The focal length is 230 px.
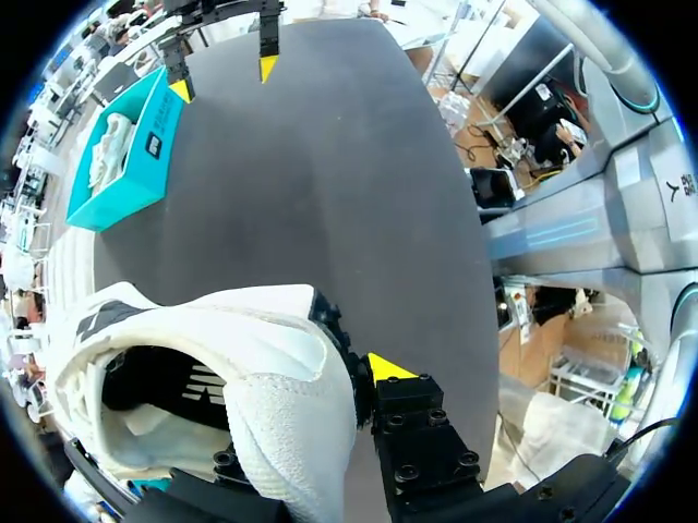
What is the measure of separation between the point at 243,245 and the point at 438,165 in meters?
0.41

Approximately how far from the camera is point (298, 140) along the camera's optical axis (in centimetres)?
39.9

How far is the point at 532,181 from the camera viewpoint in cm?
130.1

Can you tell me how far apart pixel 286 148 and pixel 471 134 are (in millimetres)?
1538

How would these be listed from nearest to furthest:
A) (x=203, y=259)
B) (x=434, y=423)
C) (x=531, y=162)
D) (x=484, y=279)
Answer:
(x=434, y=423), (x=203, y=259), (x=484, y=279), (x=531, y=162)

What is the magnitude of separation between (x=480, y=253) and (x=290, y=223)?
0.36 metres

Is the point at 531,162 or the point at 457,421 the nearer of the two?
the point at 457,421

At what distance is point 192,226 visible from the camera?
37.2 centimetres

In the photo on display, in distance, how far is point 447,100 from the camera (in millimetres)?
1060

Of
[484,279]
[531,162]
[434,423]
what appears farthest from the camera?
[531,162]

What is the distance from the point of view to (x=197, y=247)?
36.9 cm

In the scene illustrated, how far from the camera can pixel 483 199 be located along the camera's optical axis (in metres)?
0.87

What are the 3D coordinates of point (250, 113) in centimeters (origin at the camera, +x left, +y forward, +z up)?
(21.6, 39.9, 34.2)

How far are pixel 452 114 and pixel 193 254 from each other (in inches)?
58.98

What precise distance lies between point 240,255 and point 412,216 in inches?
12.38

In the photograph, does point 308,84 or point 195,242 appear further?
point 308,84

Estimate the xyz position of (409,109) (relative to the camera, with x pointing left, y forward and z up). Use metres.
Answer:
(-0.142, 0.422, 0.358)

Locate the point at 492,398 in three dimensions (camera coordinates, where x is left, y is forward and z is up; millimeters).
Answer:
(-327, 381, -296)

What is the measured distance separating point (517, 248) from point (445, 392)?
0.51m

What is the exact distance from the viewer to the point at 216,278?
36.7cm

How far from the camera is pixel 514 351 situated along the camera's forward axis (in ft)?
3.83

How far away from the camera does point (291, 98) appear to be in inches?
16.07
